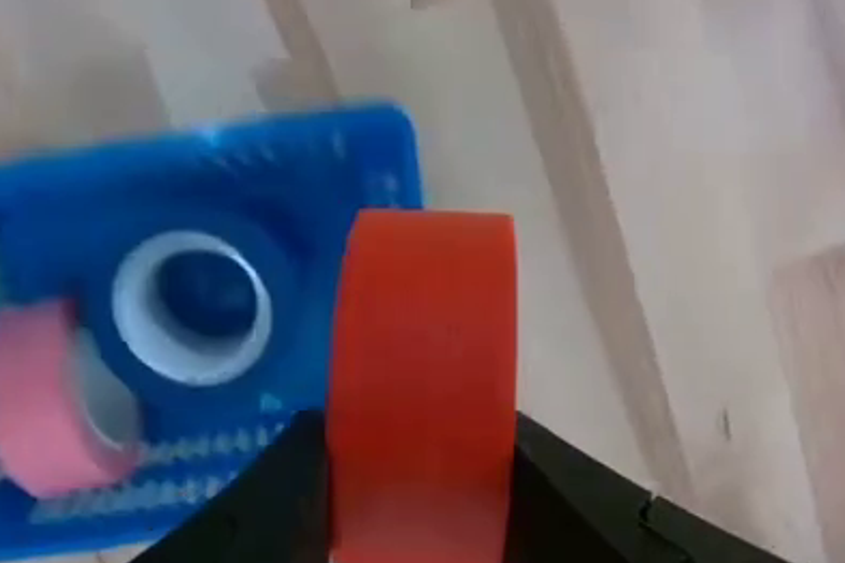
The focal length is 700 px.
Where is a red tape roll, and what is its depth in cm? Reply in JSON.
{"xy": [424, 357], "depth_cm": 8.9}
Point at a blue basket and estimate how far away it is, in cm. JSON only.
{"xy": [312, 164], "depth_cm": 22.7}
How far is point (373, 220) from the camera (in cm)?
10.3
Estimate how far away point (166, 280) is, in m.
0.232
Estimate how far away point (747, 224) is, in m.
0.249
